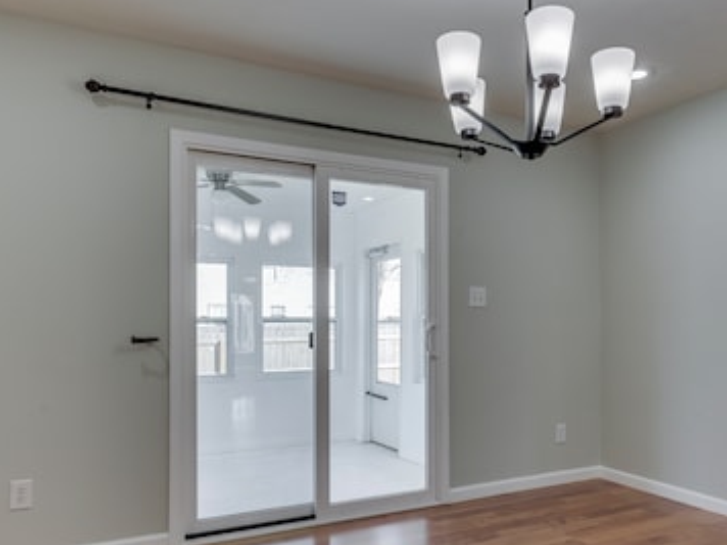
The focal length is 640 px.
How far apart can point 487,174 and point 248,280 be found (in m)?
1.69

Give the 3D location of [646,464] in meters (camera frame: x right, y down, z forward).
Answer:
(1.90, 1.29, 4.03)

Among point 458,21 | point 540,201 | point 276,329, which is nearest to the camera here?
point 458,21

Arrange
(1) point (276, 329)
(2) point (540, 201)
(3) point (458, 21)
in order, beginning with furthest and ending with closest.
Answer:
(2) point (540, 201) → (1) point (276, 329) → (3) point (458, 21)

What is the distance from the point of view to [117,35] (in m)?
3.36

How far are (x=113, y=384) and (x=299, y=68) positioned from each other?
1.92 meters

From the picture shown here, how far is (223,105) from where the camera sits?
139 inches

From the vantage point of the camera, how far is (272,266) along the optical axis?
3684mm

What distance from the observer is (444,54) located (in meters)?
2.18

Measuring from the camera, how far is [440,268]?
3.99 meters

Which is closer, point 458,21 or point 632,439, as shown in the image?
point 458,21

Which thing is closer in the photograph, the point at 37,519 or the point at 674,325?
the point at 37,519

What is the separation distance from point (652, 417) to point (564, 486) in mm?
757

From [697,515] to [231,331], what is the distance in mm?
2878

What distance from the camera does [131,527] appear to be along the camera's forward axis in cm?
319

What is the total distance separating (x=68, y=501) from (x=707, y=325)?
3.59 metres

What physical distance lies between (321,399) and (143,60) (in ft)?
6.49

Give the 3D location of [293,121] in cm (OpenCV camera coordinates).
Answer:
(-37, -82, 363)

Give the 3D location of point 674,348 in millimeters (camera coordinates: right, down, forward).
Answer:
(2004, 483, 3881)

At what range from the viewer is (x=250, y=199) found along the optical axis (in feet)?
12.0

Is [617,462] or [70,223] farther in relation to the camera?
[617,462]

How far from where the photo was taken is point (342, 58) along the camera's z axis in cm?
350

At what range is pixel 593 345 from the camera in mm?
4444
